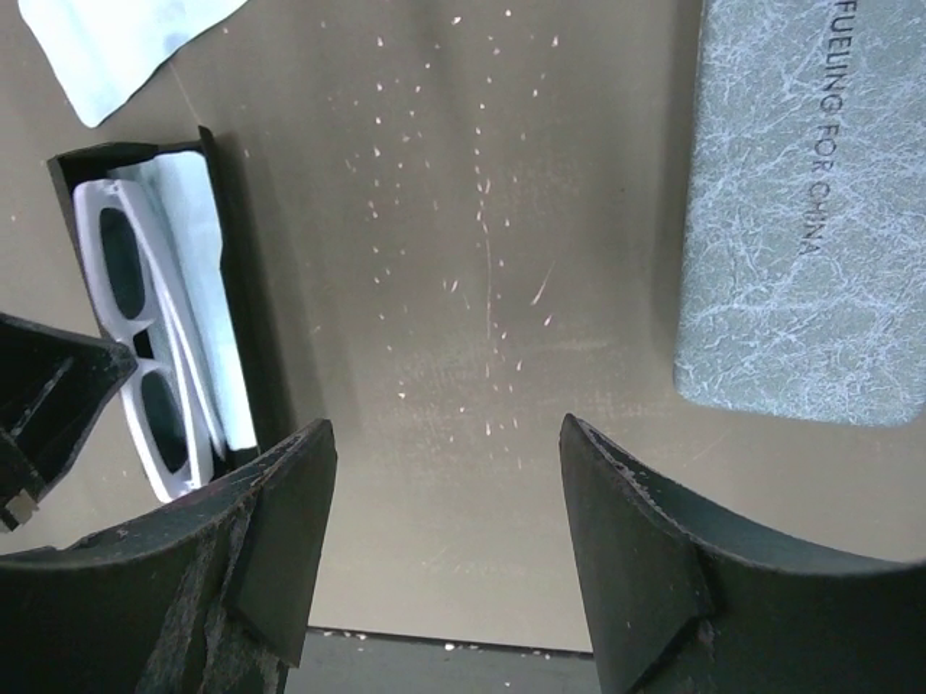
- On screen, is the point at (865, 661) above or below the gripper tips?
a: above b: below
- b
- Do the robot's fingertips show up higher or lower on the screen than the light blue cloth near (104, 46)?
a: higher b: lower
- b
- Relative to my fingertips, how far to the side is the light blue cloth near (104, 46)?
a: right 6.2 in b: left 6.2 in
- b
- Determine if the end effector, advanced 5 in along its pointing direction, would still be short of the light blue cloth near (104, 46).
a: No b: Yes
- b
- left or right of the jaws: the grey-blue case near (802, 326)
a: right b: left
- a
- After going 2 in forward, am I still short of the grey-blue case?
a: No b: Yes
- a
